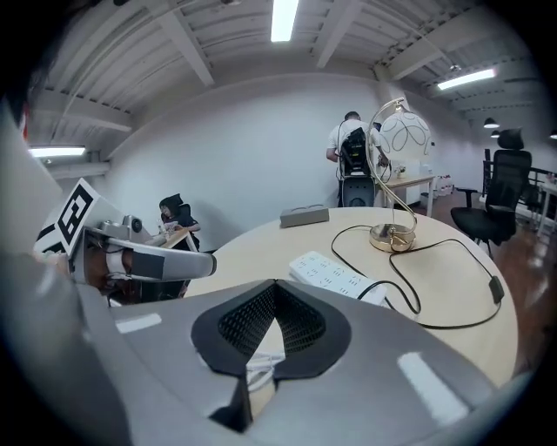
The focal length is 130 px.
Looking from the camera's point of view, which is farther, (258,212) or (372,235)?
(258,212)

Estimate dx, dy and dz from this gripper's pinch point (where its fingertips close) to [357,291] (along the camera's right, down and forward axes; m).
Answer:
(0.147, 0.074, 0.092)

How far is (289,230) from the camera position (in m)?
0.605

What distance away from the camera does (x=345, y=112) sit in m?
1.637

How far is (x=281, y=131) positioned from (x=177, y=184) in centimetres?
176.1

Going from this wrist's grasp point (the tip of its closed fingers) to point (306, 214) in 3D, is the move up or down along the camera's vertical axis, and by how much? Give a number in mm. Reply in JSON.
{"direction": "up", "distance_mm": 80}

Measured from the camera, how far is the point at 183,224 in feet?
4.381

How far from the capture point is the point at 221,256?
1.623 ft

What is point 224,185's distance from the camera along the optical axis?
5.876ft

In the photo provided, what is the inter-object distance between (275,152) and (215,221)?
4.469 feet

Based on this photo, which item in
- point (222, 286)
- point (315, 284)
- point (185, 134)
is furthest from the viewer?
point (185, 134)

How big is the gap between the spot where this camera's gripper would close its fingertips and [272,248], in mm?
374

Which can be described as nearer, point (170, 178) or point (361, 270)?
point (361, 270)

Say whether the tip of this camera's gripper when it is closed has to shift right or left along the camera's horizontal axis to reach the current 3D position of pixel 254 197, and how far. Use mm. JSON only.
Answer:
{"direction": "left", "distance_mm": 351}

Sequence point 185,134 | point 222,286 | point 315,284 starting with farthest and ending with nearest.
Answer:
point 185,134
point 222,286
point 315,284

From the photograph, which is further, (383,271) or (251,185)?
(251,185)

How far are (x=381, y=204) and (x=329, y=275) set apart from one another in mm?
2393

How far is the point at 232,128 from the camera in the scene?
1.606 m

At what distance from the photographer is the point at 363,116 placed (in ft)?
5.445

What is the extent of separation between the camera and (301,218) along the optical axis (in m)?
0.615

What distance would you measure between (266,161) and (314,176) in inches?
28.90

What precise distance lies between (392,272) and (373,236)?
0.136 m

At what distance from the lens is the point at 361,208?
0.653m

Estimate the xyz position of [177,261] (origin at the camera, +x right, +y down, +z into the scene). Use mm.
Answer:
(-91, 37, 98)

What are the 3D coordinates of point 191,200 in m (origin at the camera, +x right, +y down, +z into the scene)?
(-1.332, -0.300, 1.780)

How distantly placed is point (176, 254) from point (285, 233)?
1.648ft

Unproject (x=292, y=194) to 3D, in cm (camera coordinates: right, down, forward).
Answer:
(20.0, -38.0, 190.9)
